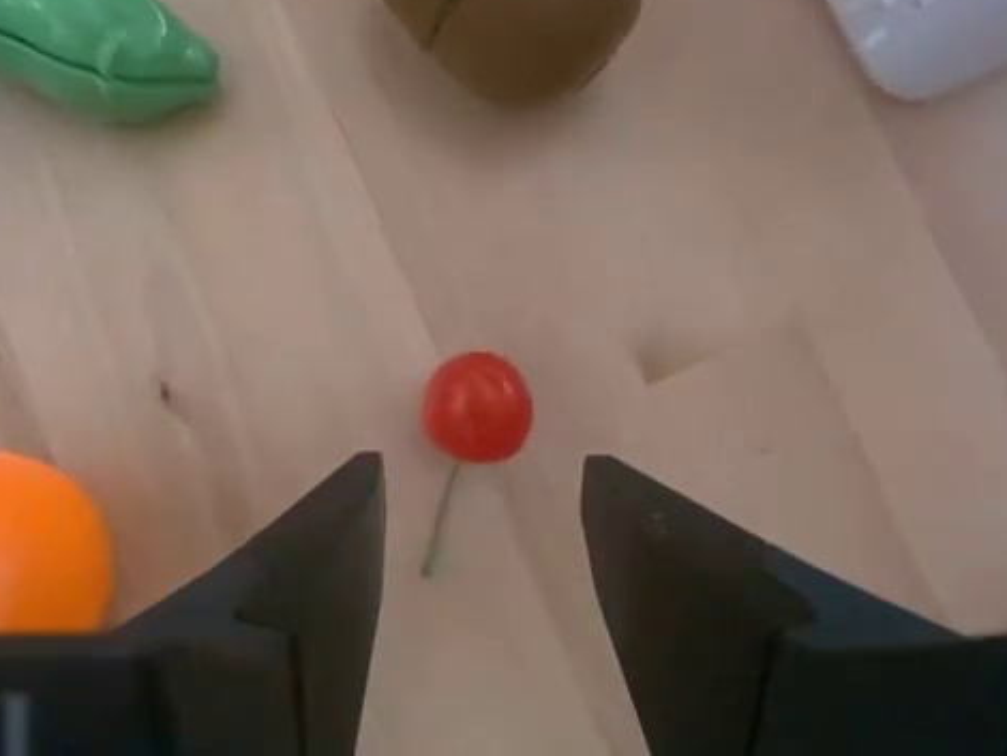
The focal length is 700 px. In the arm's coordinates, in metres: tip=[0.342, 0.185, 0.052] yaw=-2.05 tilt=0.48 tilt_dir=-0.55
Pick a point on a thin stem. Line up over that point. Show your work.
Thin stem: at (446, 497)
Where the gripper would land: (465, 471)
Offset right in the image ~ -0.004 m
Offset up in the image ~ -0.007 m
Image right, in the arm's axes = (cos(yaw), sin(yaw)) = (cos(-2.05), sin(-2.05)) = (-0.461, -0.887)
Image up, in the arm's axes = (-sin(yaw), cos(yaw)) = (0.887, -0.461)
Move = offset right * image right + offset up * image up = -0.004 * (-0.461, -0.887) + (-0.007) * (0.887, -0.461) = (-0.004, 0.007) m
Goal = tip + move = (0.342, 0.185) + (-0.004, 0.007) = (0.338, 0.192) m
Length of the move = sqrt((-0.004)**2 + 0.007**2) = 0.008 m
Already lined up (within 0.02 m)? 0.008 < 0.02, so yes
